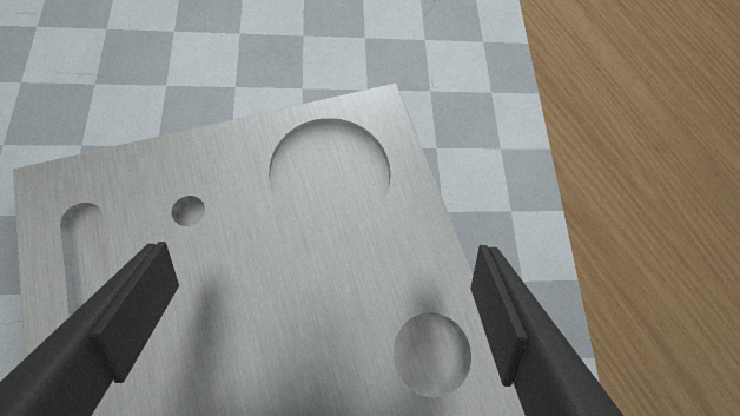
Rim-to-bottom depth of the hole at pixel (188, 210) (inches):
0.3
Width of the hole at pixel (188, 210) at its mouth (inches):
0.4
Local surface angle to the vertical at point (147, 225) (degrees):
90
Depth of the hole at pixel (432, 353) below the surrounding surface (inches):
0.3
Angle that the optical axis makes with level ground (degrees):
71
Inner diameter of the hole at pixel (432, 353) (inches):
1.0
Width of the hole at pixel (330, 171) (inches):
1.8
